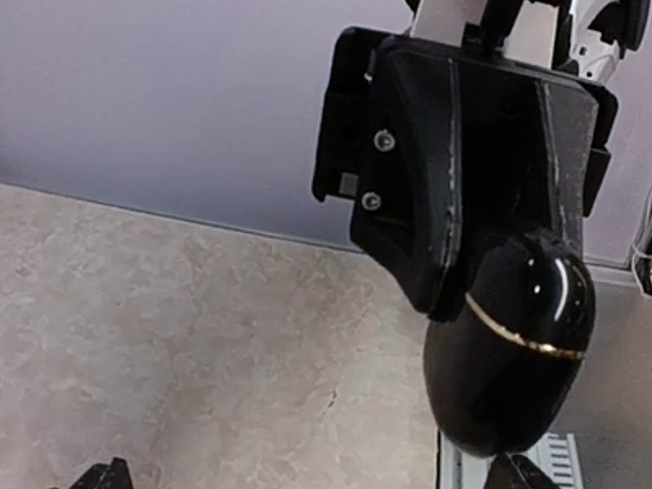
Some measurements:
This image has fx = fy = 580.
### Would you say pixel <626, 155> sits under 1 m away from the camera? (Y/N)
Y.

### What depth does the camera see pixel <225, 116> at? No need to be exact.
Around 0.74 m.

